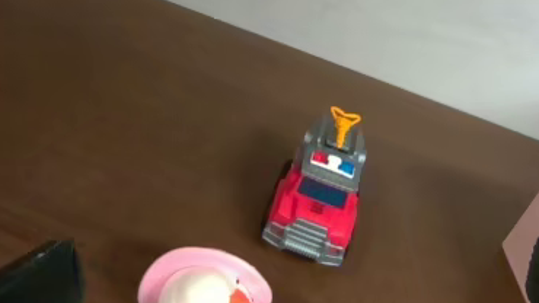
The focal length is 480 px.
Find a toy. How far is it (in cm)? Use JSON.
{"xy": [309, 226], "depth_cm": 30.7}
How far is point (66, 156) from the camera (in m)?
0.341
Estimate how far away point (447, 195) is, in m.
0.451
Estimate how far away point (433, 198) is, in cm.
43.8
